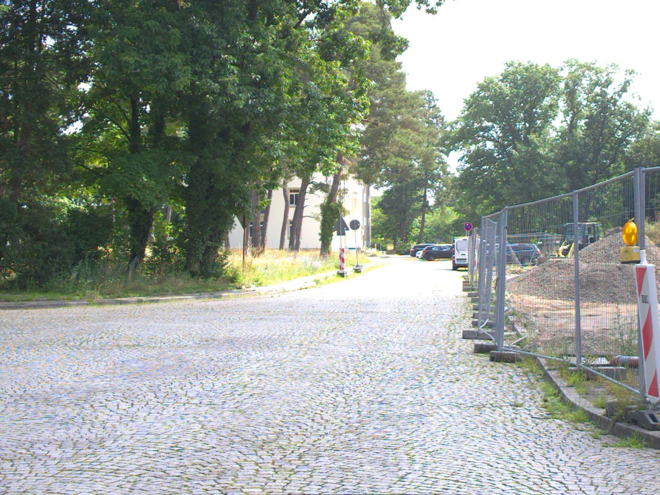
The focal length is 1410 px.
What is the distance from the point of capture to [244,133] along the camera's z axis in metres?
49.5

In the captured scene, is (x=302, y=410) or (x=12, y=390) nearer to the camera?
(x=302, y=410)

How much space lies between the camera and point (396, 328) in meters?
26.5

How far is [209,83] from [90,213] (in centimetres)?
567

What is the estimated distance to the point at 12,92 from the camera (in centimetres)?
4345

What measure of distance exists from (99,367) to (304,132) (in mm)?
32266

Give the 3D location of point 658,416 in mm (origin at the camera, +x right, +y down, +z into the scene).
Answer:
(2580, 1318, 11066)

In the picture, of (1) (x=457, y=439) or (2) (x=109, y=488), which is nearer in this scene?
(2) (x=109, y=488)

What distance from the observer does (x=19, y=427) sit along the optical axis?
1225 cm

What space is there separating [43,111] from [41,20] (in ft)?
10.9

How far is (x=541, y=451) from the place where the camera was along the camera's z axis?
1066cm

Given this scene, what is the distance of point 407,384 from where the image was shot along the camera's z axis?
1596 cm

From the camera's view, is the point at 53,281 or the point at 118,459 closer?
the point at 118,459

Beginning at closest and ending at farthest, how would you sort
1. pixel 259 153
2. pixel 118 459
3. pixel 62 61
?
pixel 118 459
pixel 62 61
pixel 259 153

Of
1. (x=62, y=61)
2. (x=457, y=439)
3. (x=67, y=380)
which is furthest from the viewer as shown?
(x=62, y=61)

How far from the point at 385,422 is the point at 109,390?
149 inches

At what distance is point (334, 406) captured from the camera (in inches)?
537

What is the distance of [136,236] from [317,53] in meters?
8.48

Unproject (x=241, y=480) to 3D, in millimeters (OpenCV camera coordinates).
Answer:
(-581, 1524, 9332)

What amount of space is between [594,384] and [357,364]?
4.72 m

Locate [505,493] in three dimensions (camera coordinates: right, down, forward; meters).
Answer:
(1.08, 1.51, 8.73)

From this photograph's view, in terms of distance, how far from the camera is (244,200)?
47058 mm

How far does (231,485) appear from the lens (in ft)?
29.7
